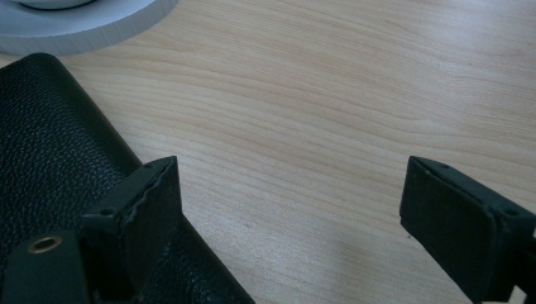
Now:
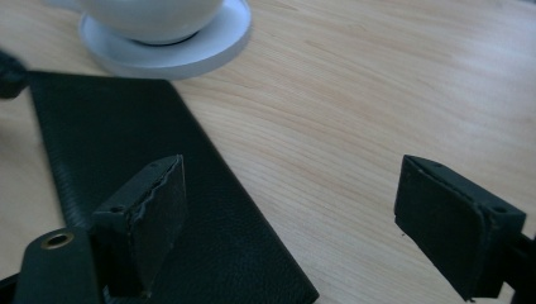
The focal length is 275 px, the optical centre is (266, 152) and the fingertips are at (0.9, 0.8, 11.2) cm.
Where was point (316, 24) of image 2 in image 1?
out of view
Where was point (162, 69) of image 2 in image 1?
[63, 37]
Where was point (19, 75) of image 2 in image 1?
out of view
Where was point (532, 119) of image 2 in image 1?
[523, 51]
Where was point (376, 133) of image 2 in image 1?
[341, 87]
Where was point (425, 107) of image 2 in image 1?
[398, 50]
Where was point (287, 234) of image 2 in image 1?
[234, 229]
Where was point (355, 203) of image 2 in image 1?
[322, 176]
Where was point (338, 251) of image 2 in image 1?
[303, 242]
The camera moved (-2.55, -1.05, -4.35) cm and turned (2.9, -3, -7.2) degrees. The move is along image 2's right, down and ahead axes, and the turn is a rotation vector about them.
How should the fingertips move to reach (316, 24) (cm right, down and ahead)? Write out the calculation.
In image 1: out of view, so can't triangulate
Depth by eye ~ 30.4 cm
Right of the camera = (x - centre x) * depth / focal length = (316 - 266) * 30.4 / 275 = 5.5 cm
Down from the camera = (y - centre y) * depth / focal length = (24 - 152) * 30.4 / 275 = -14.1 cm
Offset = (right, down, depth) - fingertips = (5.5, -14.1, 30.4) - (0.9, 0.8, 11.2) = (4.6, -14.9, 19.2) cm
If I closed now, would that point be between the fingertips? no
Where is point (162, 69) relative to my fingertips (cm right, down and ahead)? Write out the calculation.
In image 1: (63, 37)
Lens distortion: small
Without the rotation = (63, 37) rotated by (-2.9, 3, 7.2) degrees = (102, 34)
Disparity in x = 102 - 162 = -60 px
Pixels from centre = 102 - 266 = -164 px
Depth = (focal length * move right - pixels from centre * move ahead) / disparity = (275 * (-2.55) - (-164) * (-4.35)) / (-60) = (-701.25 - 713.4) / (-60) = -1414.65 / (-60) = 23.6 cm
Right of the camera ~ -9.0 cm
Down from the camera ~ -7.2 cm
Offset = (right, down, depth) - fingertips = (-9.0, -7.2, 23.6) - (0.9, 0.8, 11.2) = (-9.9, -8.0, 12.4) cm
If I closed now, would that point be between the fingertips? no
